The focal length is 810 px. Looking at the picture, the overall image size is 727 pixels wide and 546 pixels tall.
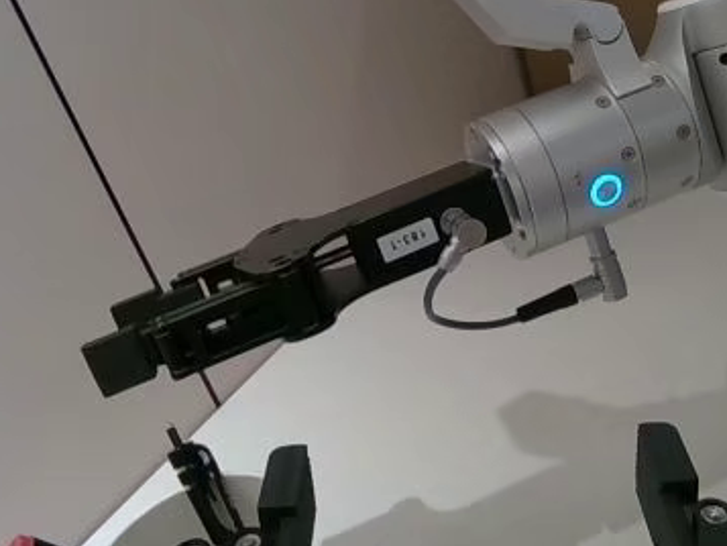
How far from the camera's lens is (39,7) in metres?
0.50

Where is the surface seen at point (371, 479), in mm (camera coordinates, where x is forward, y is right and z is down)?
(497, 6, 123)

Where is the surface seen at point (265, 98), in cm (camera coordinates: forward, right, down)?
(64.7, -7.8, -14.1)

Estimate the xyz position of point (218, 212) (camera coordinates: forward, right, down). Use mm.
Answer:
(619, -108, -47)

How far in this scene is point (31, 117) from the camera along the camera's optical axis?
1.644 feet

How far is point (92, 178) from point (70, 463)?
0.18m

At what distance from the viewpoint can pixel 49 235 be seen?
1.695 ft

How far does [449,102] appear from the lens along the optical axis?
85.3 centimetres

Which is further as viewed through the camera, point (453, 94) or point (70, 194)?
point (453, 94)

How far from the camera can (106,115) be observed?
54.0 centimetres

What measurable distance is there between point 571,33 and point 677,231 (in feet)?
1.31

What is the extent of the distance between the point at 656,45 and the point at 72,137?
37.7 centimetres

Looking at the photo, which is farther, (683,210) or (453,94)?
(453,94)

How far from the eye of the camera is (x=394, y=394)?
56.3 cm

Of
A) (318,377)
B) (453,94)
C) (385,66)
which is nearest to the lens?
(318,377)

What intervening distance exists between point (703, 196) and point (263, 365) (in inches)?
15.69

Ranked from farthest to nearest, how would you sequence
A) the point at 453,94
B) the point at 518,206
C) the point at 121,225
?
the point at 453,94, the point at 121,225, the point at 518,206

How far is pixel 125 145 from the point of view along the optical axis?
55.3 cm

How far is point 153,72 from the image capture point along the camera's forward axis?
0.56 metres

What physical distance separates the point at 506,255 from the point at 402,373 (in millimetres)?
164

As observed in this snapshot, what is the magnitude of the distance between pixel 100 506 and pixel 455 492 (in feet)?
0.79

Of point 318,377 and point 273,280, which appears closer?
point 273,280

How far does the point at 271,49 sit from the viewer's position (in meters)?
0.65
